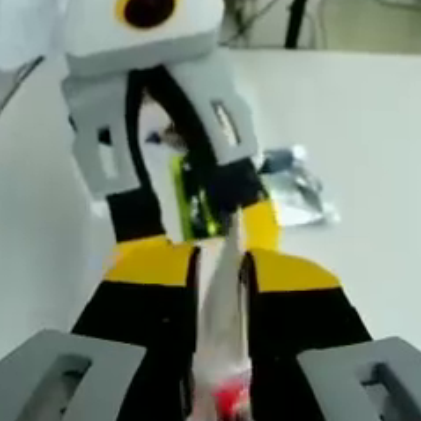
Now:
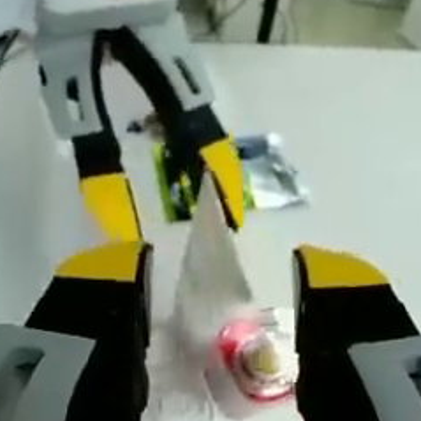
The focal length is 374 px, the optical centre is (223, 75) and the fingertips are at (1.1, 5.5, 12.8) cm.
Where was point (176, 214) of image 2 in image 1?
[193, 231]
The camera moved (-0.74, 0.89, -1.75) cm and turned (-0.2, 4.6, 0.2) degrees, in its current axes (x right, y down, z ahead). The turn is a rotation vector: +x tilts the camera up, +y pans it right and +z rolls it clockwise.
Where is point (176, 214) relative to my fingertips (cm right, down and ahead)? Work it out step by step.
Same point in image 1: (193, 231)
Lens distortion: too large to triangulate
Estimated depth ≈ 34.4 cm
Right of the camera ≈ -4.6 cm
Down from the camera ≈ 13.5 cm
From the fingertips = (right, down, depth) - fingertips = (-4.6, 13.5, 34.4) - (1.1, 5.5, 12.8) = (-5.7, 8.0, 21.6) cm
Would the fingertips close on that exact spot? no
